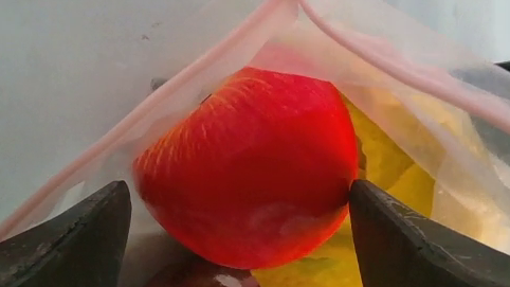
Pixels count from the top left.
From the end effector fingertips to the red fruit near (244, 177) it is 1.9 centimeters.
